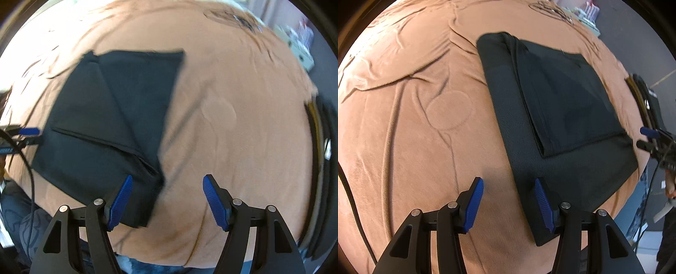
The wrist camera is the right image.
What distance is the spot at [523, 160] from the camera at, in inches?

5.0 inches from the camera.

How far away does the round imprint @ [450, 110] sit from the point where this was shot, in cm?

Around 13.3 centimetres.

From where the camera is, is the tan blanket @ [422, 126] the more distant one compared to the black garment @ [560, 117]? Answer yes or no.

No

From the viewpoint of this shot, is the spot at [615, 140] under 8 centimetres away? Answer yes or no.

No

